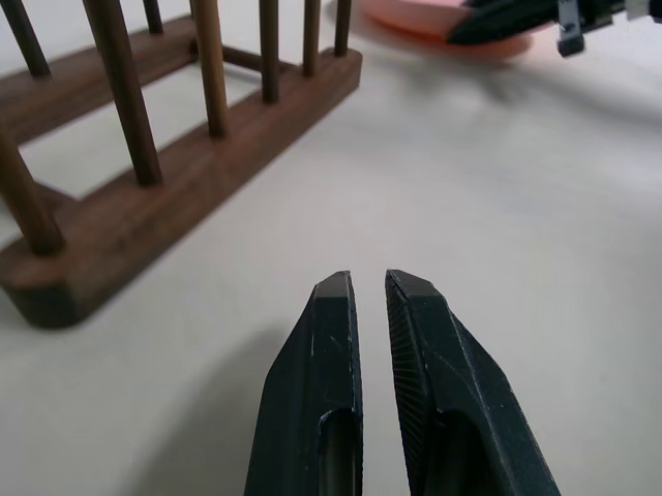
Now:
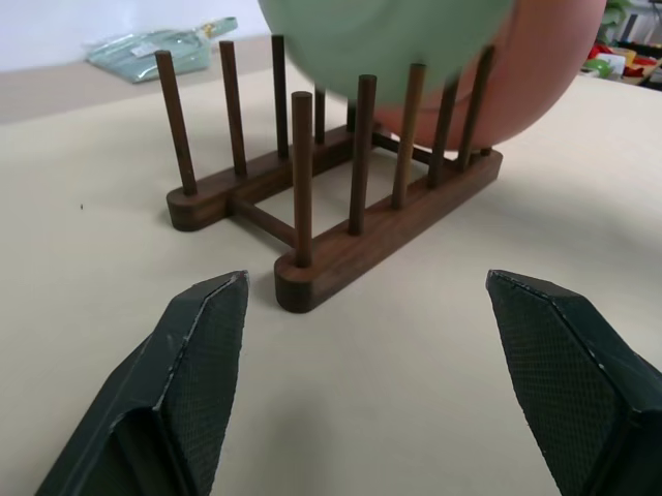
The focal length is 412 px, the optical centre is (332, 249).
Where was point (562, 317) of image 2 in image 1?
on the gripper
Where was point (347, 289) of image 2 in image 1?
[146, 273]
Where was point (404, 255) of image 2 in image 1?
[238, 204]
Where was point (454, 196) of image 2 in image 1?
[305, 112]
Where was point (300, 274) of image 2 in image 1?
[41, 269]
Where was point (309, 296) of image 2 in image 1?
[70, 299]
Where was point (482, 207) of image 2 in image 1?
[343, 123]
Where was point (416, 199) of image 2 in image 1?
[249, 121]
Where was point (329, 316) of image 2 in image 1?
[113, 325]
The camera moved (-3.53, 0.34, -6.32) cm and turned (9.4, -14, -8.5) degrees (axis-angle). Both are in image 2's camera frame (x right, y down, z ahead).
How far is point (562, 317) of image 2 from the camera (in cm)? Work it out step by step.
In image 1: it moves with the camera, so can't triangulate
Depth: about 7.2 cm
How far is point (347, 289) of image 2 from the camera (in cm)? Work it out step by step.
In image 1: (146, 273)
Lens distortion: small
Without the rotation = (146, 273) rotated by (-9.4, 14, 8.5) degrees = (249, 318)
Shift in x = 249 - 347 = -98 px
Pixels from centre = 249 - 332 = -83 px
Depth = (focal length * move right - pixels from centre * move ahead) / shift = (412 * (-3.53) - (-83) * (-6.32)) / (-98) = (-1454.36 - 524.56) / (-98) = -1978.92 / (-98) = 20.2 cm
